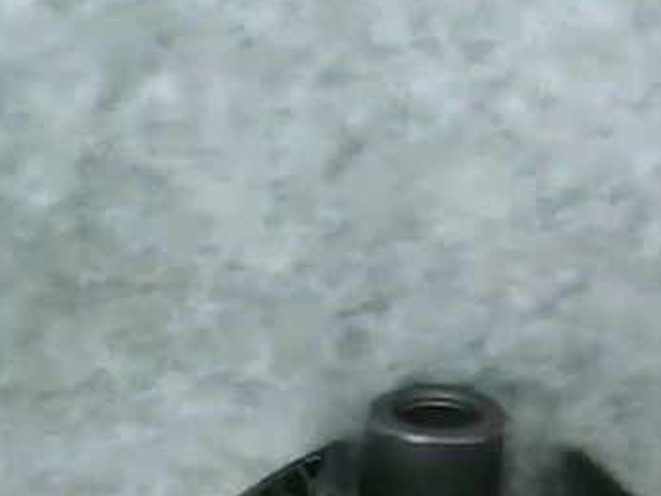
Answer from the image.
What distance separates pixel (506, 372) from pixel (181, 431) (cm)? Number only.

4.3

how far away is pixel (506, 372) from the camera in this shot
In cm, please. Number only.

10.9

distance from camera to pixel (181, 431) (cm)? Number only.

11.5

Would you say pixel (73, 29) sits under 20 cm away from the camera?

yes

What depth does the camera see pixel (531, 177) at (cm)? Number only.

10.4

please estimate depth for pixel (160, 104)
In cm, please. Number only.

10.6

